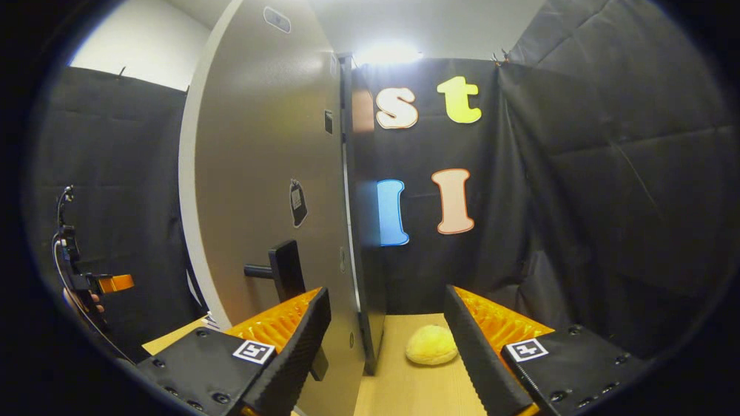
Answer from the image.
How far from the camera would you say the spot at pixel [562, 315] is? 21.7 inches
is the spot at pixel [362, 48] behind the spot at pixel [525, 120] depth-wise
Answer yes or no. Yes
what is distance of the spot at pixel [391, 182] to the camera 37.8 inches
